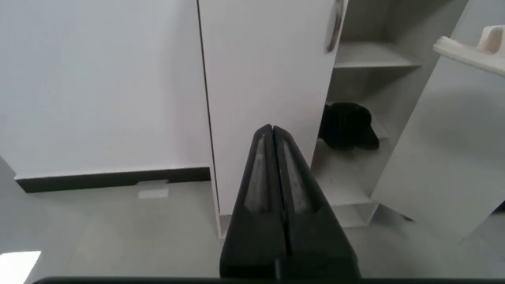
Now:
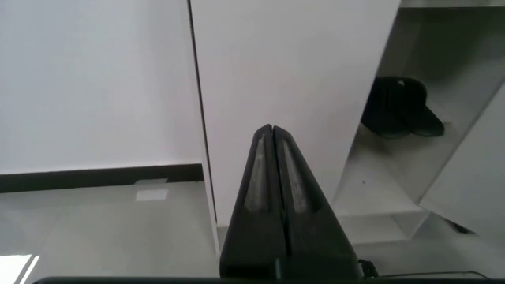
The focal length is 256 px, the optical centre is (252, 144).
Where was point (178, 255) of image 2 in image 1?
[191, 238]
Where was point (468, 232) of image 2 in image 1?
[410, 219]
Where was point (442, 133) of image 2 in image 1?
[377, 147]
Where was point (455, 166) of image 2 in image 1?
[390, 169]
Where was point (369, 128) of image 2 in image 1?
[327, 143]
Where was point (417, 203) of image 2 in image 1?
[369, 196]
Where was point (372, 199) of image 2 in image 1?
[336, 194]
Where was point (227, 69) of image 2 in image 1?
[232, 114]
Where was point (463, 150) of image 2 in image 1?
[393, 158]
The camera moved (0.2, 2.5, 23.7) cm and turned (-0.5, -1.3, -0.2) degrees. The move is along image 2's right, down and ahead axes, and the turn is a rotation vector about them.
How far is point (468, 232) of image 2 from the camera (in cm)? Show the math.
Match in image 1: (410, 219)
Lens distortion: too large to triangulate
Depth ≈ 82.7 cm
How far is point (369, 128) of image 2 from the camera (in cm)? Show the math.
Match in image 1: (327, 143)
Lens distortion: small
With the camera's turn undone = (327, 143) rotated by (0.5, 1.3, 0.2) degrees = (333, 141)
Shift in x = 333 − 369 = -36 px
Pixels from centre = 333 − 252 = 81 px
Depth = (focal length × move right − pixels from centre × move ahead) / shift = (256 × 0.2 − 81 × 23.7) / (-36) = (51.2 − 1919.7) / (-36) = -1868.5 / (-36) = 51.9 cm
